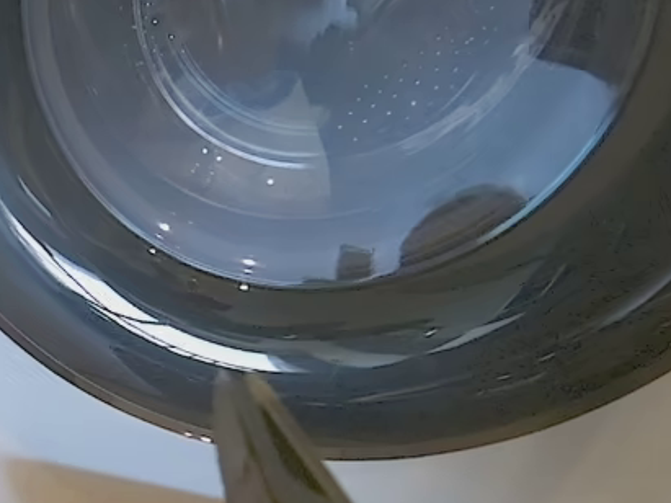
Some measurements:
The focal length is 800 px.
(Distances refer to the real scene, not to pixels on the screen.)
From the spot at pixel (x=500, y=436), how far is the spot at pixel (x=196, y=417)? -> 0.164 m
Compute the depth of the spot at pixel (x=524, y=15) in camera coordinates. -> 0.420 m
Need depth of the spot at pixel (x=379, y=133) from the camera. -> 0.454 m
